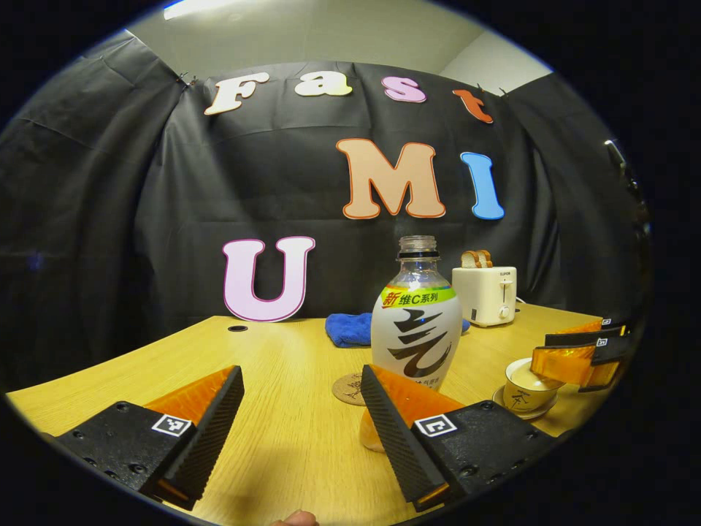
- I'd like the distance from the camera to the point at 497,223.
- From the viewpoint of this photo, the point at 497,223 is 78.0cm away.
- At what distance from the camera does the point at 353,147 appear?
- Judging by eye, the point at 353,147 is 70.0cm from the camera.
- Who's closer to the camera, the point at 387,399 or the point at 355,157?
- Of the two, the point at 387,399 and the point at 355,157, the one nearest the camera is the point at 387,399.
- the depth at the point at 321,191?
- The point at 321,191 has a depth from the camera of 68.8cm.
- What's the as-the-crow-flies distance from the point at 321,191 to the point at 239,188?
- The distance from the point at 321,191 to the point at 239,188 is 26.3cm.
